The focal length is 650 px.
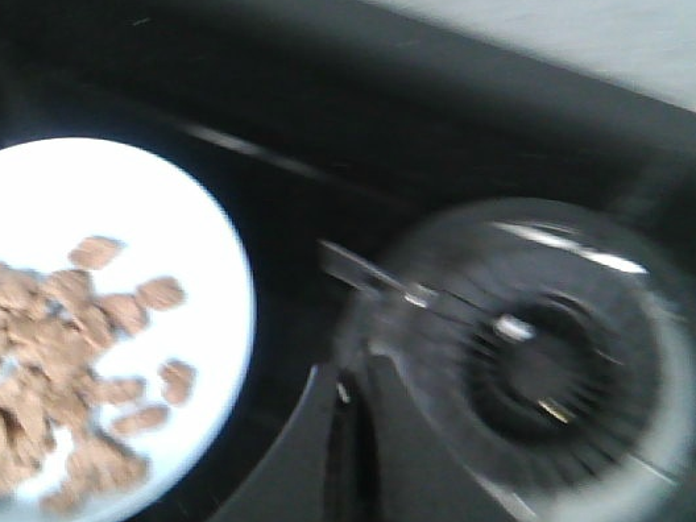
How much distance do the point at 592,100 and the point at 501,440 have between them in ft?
0.634

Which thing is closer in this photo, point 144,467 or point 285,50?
point 144,467

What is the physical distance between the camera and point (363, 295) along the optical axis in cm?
31.1

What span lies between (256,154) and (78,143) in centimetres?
8.7

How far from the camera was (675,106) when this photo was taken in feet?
1.170

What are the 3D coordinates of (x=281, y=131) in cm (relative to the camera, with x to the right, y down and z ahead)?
(-3.6, -6.9, 34.4)

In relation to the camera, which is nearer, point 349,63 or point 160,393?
point 160,393

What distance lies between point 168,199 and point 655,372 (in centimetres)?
23.8

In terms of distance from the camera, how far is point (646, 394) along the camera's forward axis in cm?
28.3

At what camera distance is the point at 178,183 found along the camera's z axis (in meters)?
0.315

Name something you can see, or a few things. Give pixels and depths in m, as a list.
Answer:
- meat (37, 355): 0.300 m

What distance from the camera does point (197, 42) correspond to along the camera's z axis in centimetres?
35.7

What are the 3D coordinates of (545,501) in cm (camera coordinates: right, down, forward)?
(8.3, 10.2, 28.3)

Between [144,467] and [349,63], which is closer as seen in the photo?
[144,467]

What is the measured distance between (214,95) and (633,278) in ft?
0.752

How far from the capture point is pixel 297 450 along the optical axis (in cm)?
8.4

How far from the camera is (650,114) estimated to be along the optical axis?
1.159 feet

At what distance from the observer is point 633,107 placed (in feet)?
1.164
